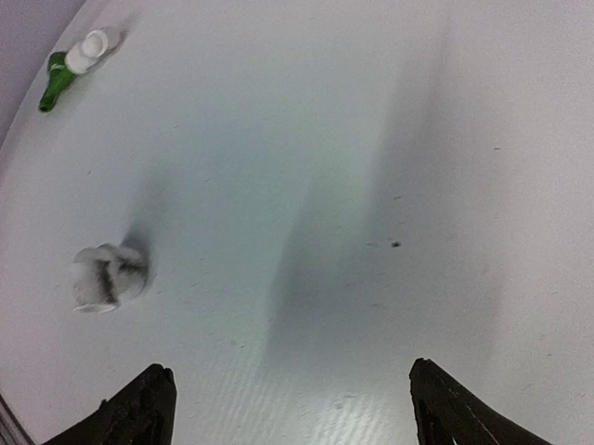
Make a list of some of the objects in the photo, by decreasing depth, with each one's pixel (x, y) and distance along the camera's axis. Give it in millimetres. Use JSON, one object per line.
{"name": "green bottle", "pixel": [60, 77], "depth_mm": 310}
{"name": "white cylindrical container", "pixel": [88, 52], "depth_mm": 285}

